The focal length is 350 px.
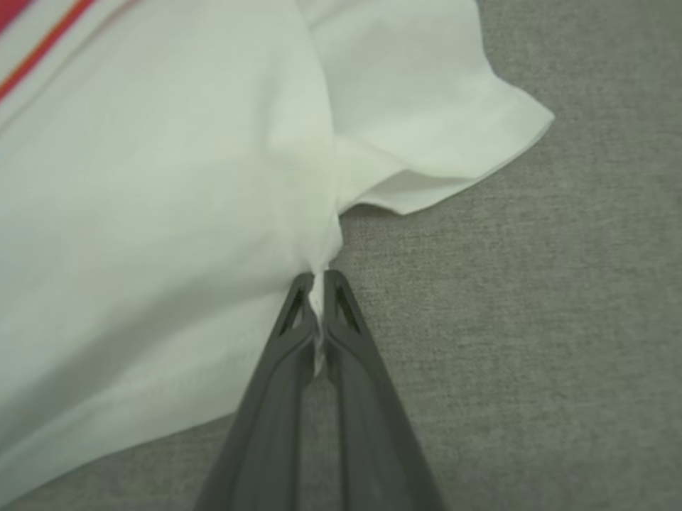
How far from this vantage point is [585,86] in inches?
4.87

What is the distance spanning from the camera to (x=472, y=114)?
0.369 ft

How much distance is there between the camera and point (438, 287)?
0.10 m

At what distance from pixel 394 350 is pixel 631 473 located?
0.07m

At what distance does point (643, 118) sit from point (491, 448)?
0.386 ft

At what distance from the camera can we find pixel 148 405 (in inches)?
3.39

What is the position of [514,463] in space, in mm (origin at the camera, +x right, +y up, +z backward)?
(45, -54, -94)

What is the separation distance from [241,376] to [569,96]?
0.446 feet

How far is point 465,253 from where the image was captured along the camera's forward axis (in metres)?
0.10

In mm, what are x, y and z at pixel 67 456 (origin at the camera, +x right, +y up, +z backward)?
(-70, -52, -81)

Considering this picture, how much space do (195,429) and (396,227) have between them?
0.253 ft

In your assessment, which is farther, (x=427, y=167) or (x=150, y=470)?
(x=427, y=167)

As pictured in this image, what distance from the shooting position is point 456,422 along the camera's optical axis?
0.09 meters

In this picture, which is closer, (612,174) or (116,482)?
(116,482)

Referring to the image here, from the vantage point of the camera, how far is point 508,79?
121 millimetres

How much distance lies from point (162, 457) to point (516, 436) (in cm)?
9.1

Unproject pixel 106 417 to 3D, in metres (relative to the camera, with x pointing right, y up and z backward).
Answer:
(-0.061, -0.042, -0.084)

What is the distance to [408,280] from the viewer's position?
0.330ft

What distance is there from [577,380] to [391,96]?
9.7 cm

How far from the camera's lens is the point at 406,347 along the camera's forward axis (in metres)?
0.10

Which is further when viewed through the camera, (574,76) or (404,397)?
(574,76)
